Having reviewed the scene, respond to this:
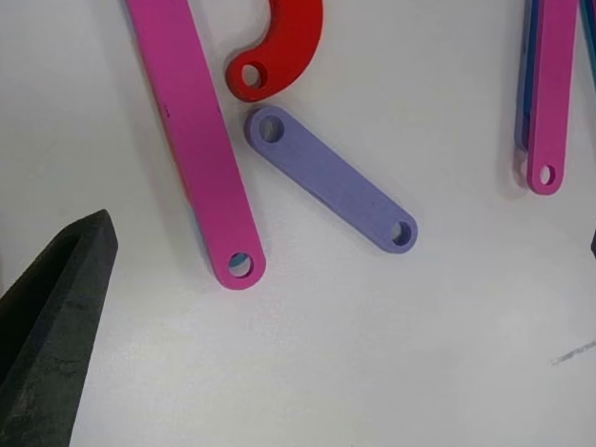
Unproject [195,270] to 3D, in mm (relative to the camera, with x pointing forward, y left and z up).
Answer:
(233, 39, -18)

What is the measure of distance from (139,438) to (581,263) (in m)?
0.229

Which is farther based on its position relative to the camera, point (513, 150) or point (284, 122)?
point (513, 150)

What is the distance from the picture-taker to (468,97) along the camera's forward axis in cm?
27.6

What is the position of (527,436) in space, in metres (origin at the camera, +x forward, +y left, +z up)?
(0.305, -0.117, -0.109)

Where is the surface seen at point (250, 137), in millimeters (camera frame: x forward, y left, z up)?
(232, 18, 32)

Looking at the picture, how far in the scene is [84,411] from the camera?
221 millimetres

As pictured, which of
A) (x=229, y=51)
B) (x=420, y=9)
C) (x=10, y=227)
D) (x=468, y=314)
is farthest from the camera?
(x=468, y=314)

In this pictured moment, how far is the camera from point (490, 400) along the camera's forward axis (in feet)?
0.964

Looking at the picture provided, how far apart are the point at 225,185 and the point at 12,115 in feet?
0.240

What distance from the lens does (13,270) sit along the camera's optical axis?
0.208 m

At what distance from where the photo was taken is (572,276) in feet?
1.014

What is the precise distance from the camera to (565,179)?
0.303 meters

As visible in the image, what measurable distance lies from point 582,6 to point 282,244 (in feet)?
0.619

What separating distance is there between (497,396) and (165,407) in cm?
16.2

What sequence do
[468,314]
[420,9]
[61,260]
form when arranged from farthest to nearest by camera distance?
[468,314]
[420,9]
[61,260]

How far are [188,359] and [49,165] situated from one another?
0.284 feet

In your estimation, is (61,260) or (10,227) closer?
(61,260)

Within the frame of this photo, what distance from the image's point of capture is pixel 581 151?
305 mm

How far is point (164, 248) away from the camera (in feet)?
0.747

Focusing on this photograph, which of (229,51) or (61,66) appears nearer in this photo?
(61,66)

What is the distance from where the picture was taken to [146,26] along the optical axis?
209mm

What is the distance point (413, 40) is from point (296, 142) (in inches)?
2.85
